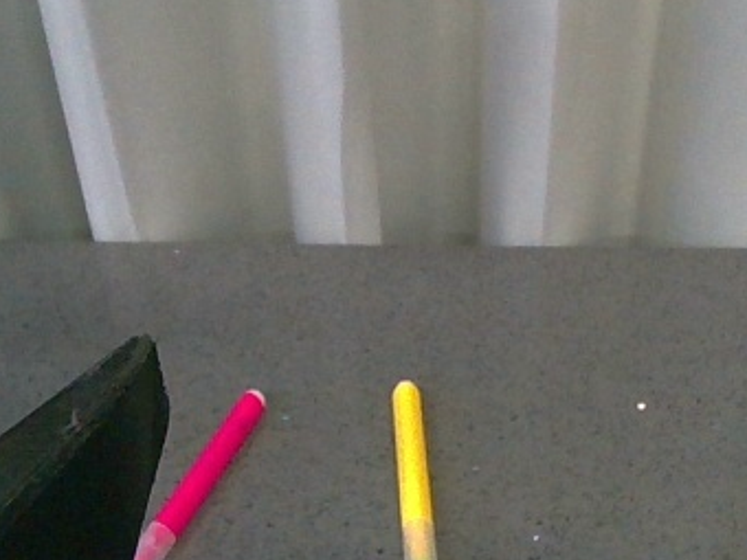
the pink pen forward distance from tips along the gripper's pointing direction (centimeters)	20.8
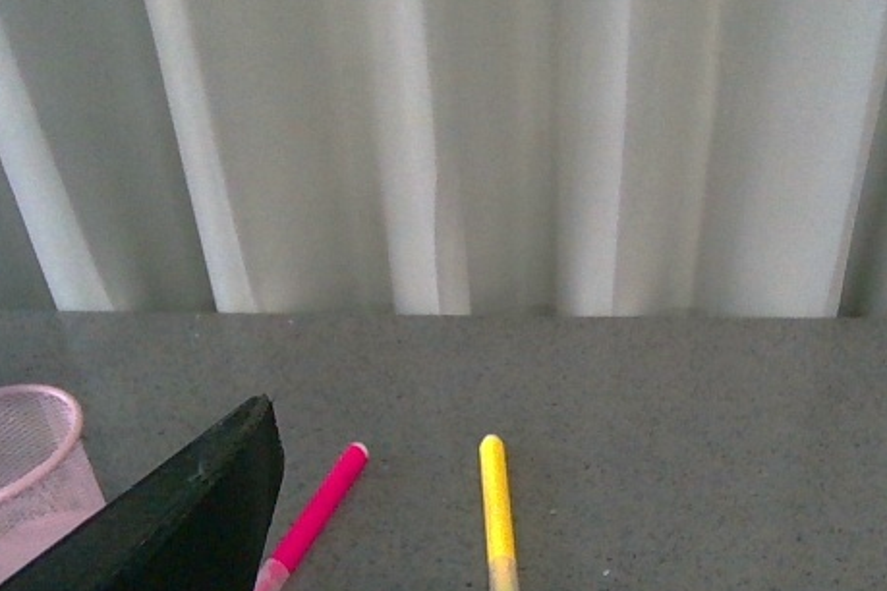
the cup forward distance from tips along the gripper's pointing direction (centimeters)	18.2
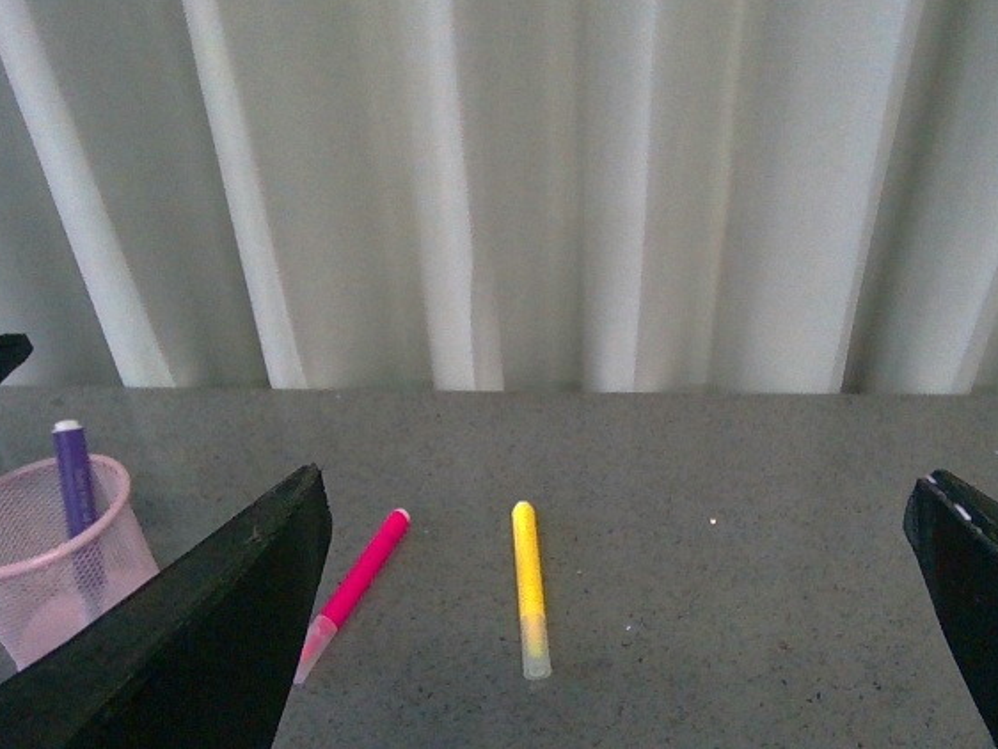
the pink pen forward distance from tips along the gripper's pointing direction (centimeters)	20.8
